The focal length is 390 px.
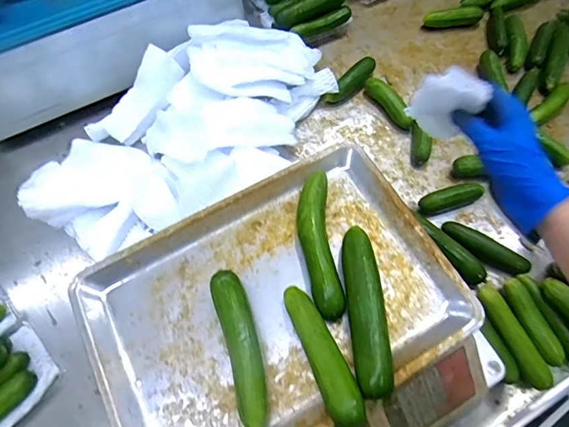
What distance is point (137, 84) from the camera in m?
0.67

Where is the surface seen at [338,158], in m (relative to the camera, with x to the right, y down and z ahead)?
(0.063, -0.064, 0.450)

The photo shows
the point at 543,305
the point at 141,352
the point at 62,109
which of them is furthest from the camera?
the point at 62,109

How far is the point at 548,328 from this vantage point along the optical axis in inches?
19.83

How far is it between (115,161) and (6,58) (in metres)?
0.21

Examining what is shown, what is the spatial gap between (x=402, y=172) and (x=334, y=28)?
0.34 meters

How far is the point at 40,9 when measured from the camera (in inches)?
24.29

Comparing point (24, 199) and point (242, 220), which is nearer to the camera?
point (242, 220)

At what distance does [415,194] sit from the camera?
2.044 ft

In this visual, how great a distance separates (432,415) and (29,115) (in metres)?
0.75

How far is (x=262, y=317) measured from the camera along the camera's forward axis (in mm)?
389

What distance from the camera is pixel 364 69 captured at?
70.1cm

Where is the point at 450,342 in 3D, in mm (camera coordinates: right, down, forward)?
(154, 119, 351)

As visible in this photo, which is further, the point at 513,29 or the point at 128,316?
the point at 513,29

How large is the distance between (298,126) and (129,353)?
0.46 meters

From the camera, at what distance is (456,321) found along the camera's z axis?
365 millimetres

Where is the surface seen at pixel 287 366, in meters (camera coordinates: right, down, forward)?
(0.004, 0.143, 0.367)

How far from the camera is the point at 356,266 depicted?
369 mm

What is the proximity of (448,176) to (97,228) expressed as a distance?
54.7 centimetres

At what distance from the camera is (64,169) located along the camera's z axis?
2.117ft

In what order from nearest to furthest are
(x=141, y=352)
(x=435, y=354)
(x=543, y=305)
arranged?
(x=435, y=354)
(x=141, y=352)
(x=543, y=305)

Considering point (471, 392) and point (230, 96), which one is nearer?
point (471, 392)

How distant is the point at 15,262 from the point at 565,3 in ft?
3.81
